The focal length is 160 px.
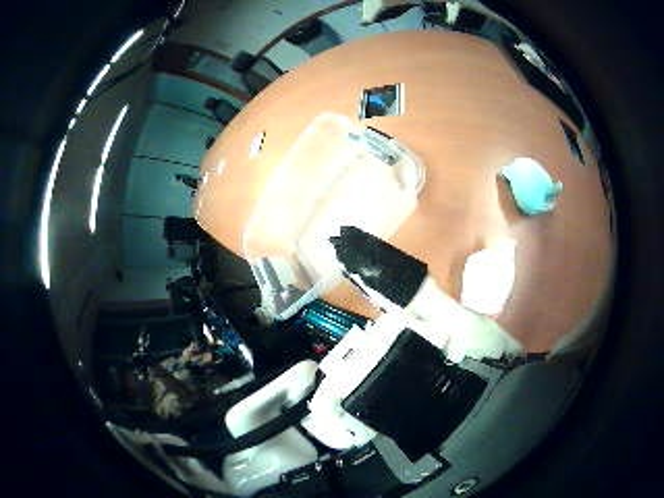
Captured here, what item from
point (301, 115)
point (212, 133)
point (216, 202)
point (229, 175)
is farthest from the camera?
point (212, 133)

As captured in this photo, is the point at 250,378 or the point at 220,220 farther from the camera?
the point at 220,220

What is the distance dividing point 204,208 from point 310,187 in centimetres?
196.0

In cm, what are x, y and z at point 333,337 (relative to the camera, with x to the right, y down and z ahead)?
(1.2, 34.6, 53.0)

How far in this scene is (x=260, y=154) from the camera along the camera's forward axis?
80.4cm

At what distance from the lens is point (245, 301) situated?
2.577 meters

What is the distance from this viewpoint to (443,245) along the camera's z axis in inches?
12.19

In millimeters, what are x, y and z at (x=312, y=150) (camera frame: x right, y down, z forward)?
(-45, -242, 366)

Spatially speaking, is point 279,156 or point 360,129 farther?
point 279,156

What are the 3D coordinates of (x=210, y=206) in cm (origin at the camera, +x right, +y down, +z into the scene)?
(-130.2, -41.3, 142.8)

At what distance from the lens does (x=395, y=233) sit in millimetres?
376

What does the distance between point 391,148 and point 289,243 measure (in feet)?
1.506

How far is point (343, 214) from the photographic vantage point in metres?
0.460

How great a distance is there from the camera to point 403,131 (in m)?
0.355

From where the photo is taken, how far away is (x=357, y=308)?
1.405 ft

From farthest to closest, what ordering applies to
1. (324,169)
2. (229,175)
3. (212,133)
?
1. (212,133)
2. (229,175)
3. (324,169)

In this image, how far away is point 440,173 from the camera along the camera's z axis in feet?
1.010

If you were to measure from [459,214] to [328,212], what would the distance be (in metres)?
0.362

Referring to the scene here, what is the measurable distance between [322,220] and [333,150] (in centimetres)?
21.8

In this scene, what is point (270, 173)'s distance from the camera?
28.19 inches

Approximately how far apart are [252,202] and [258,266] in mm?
528

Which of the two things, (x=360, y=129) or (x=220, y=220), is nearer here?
(x=360, y=129)

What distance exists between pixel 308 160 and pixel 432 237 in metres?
0.367
